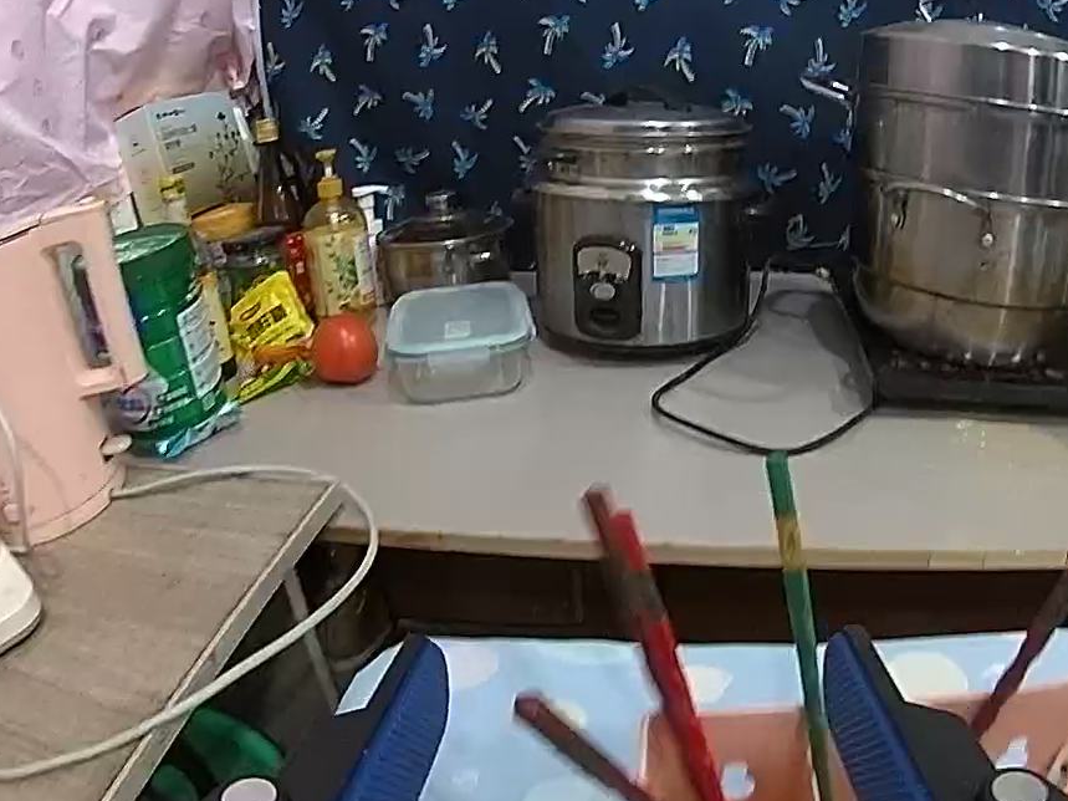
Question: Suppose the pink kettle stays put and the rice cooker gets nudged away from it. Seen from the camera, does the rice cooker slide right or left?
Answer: Right

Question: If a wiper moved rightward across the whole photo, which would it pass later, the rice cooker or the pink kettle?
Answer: The rice cooker

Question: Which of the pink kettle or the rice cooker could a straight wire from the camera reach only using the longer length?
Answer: The rice cooker

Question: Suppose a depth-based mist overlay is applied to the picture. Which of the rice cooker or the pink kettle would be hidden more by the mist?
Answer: The rice cooker

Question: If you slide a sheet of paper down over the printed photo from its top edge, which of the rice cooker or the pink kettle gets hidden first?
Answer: The rice cooker

